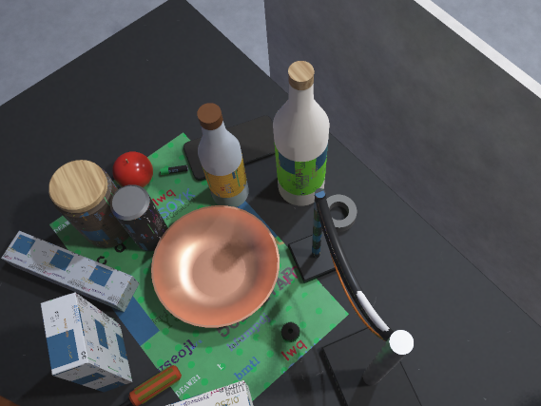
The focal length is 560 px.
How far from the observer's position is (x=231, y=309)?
2.737 feet

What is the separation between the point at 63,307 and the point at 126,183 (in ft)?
0.88

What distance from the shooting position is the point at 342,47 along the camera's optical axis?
1175 mm

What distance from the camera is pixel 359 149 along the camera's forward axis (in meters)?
1.43

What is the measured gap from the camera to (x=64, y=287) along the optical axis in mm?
876

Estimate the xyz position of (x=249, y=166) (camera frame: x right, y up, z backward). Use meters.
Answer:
(-0.034, 0.060, -0.944)

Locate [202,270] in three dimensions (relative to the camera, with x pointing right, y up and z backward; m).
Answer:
(-0.103, -0.103, -0.870)

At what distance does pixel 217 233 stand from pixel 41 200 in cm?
29.3

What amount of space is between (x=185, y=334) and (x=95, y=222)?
0.21 metres

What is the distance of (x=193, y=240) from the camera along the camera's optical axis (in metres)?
0.88

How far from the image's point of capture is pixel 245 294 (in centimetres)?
84.8

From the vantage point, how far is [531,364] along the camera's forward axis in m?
0.79

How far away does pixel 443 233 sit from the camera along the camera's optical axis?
4.458ft

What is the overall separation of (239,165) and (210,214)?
0.11 m
